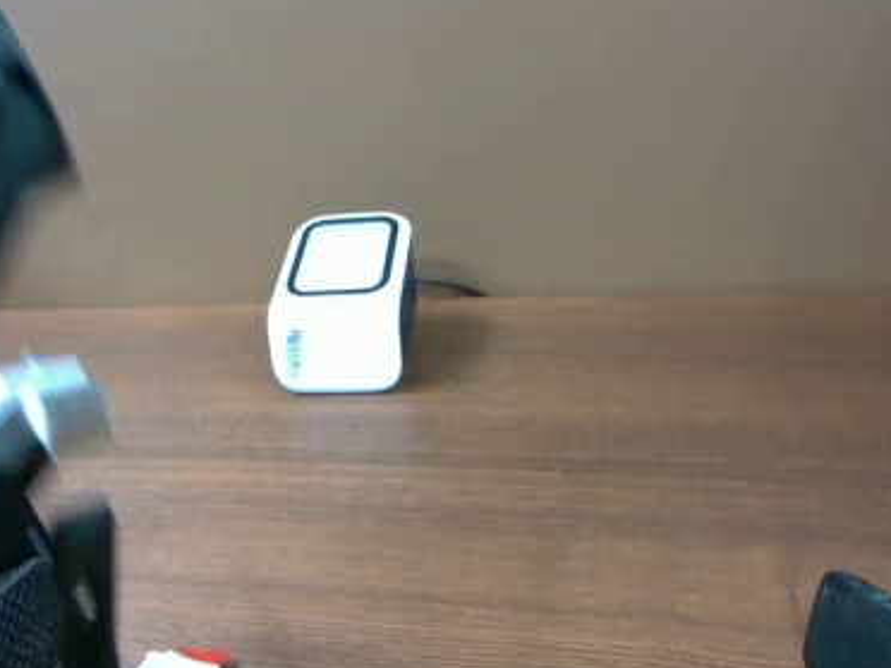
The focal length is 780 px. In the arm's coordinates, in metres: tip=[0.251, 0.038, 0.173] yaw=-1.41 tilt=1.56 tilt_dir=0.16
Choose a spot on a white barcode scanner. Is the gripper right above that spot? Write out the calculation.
White barcode scanner: at (341, 302)
Where the gripper would land: below the picture
Gap right in the picture ≈ -0.077 m
Gap up in the picture ≈ 0.394 m
Picture right, in the arm's axes = (cos(yaw), sin(yaw)) = (cos(-1.41), sin(-1.41)) = (0.160, -0.987)
Picture up, in the arm's axes = (-sin(yaw), cos(yaw)) = (0.987, 0.160)
Move = gap right × picture right + gap up × picture up = -0.077 × (0.160, -0.987) + 0.394 × (0.987, 0.160) = (0.377, 0.139) m
Goal = tip + move = (0.251, 0.038) + (0.377, 0.139) = (0.628, 0.177) m
Distance to move = √(0.377² + 0.139²) = 0.402 m
Lined up (within 0.02 m)? 0.402 ≥ 0.02, so no
